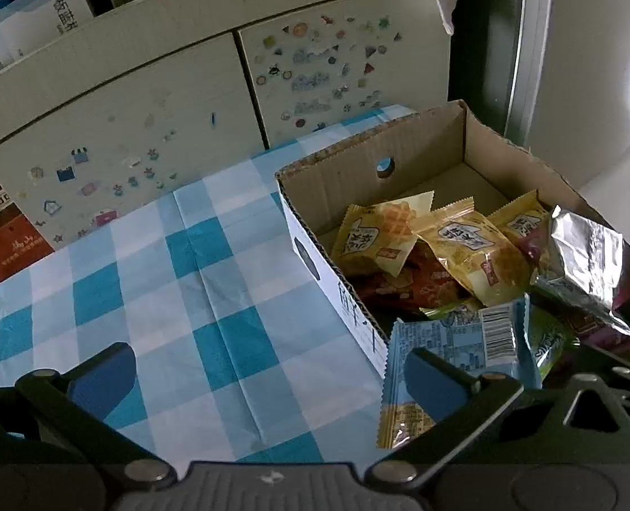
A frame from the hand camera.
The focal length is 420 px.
Prompt: If you stretched a string from the checked tablecloth at column 192, row 299 straight to point column 606, row 117, how long would it be?
A: 0.710 meters B: 0.434 meters
Response: A: 0.710 meters

Prompt: Does point column 606, row 117 fall at a range of less than 0.9 meters from the camera?
A: No B: Yes
Response: B: Yes

Prompt: I need to know if the light-blue packet at column 459, row 343 is closer than 0.08 meters to the camera.
A: No B: Yes
Response: A: No

